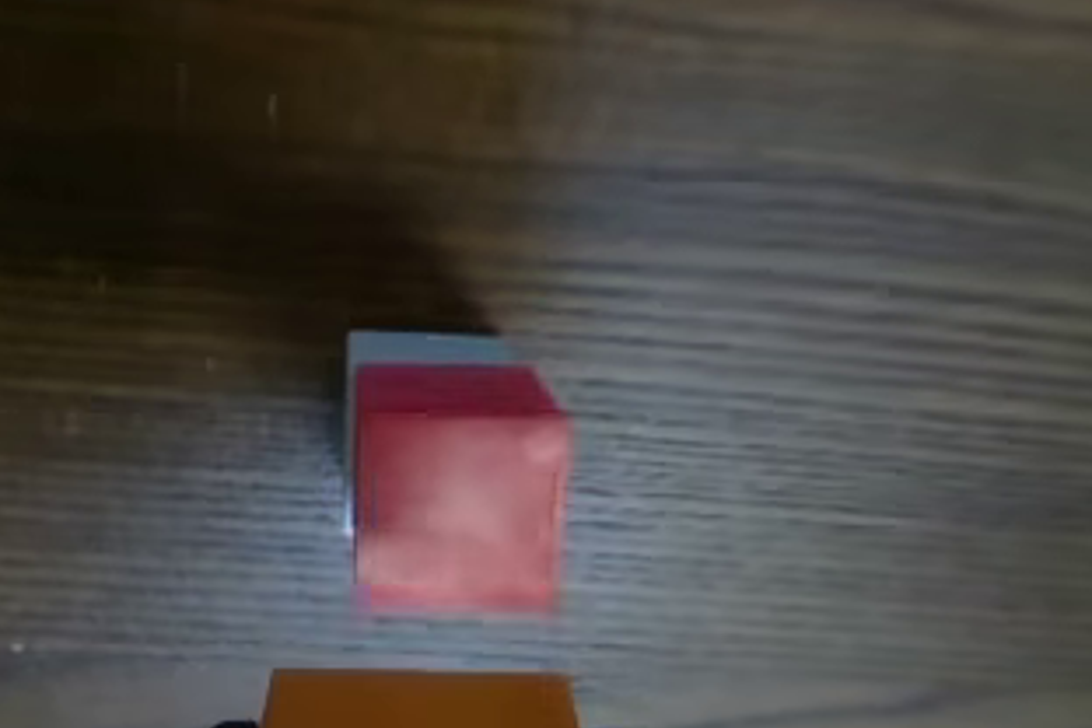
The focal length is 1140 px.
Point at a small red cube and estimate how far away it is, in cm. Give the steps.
Position in the image: (463, 425)
Edge pixels: (358, 488), (565, 488)
Apparent size = 565 - 358 = 207 px
Physical size ≈ 2.4 cm
Distance = focal length * physical size / apparent size = 1140 * 2.4 / 207 = 13.2 cm
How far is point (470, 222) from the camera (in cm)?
18.3
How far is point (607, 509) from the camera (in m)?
0.20
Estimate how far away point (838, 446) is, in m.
0.20
